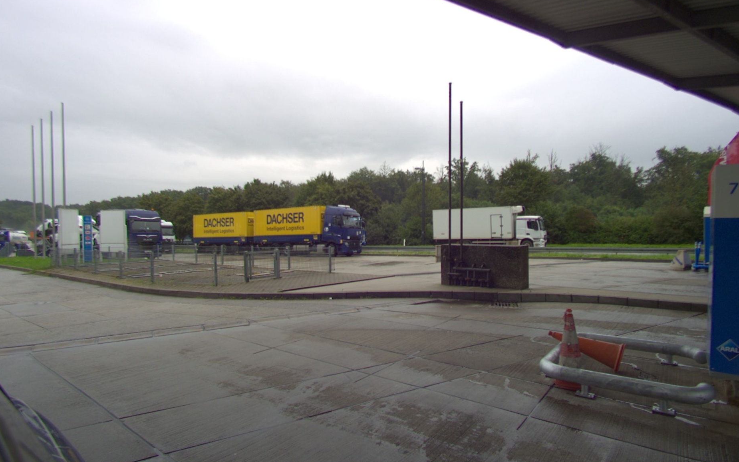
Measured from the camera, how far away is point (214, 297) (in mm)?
9980

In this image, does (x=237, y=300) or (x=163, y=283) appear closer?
(x=237, y=300)

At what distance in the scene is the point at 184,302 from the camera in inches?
375

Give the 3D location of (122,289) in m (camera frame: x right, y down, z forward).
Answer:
(-7.56, 1.72, 12.03)

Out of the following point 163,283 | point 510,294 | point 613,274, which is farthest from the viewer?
point 613,274

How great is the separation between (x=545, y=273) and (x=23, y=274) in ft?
78.7

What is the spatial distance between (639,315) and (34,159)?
3806 centimetres

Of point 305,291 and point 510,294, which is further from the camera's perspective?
point 305,291

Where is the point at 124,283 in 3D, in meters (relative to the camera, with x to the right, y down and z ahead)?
(-7.87, 1.63, 12.66)

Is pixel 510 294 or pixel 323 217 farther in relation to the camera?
pixel 323 217

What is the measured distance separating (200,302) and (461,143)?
7.56 metres

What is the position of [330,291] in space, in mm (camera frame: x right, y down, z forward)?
(-943, 1447, 9719)

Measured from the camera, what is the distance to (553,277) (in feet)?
47.2

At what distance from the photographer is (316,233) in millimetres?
31735

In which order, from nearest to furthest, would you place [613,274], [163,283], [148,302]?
[148,302], [163,283], [613,274]

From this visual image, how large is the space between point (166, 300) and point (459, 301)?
724 centimetres

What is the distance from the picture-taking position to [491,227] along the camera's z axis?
36.4 meters

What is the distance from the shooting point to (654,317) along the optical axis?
23.2ft

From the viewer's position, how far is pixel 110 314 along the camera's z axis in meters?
8.09

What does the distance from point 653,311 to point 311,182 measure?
50.0 meters

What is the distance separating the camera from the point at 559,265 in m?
20.1

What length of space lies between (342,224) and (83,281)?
1852 cm

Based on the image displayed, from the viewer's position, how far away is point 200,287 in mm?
10983
